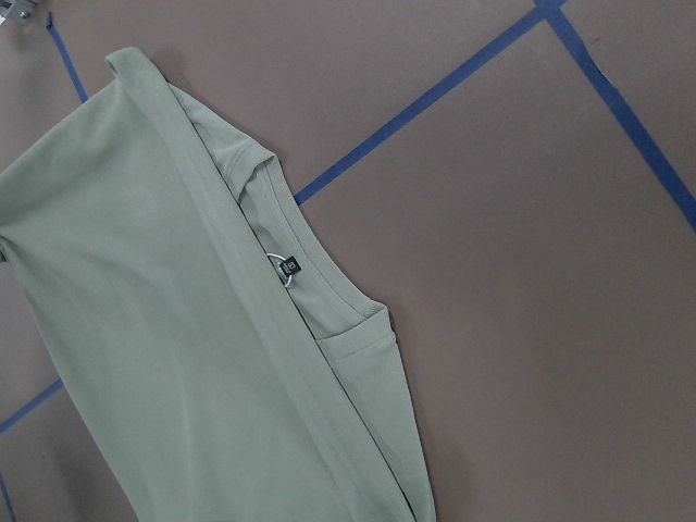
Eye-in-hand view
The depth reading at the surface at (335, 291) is 408 mm.
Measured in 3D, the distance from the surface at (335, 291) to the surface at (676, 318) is 235 mm.
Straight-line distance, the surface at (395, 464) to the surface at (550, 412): 124 mm.
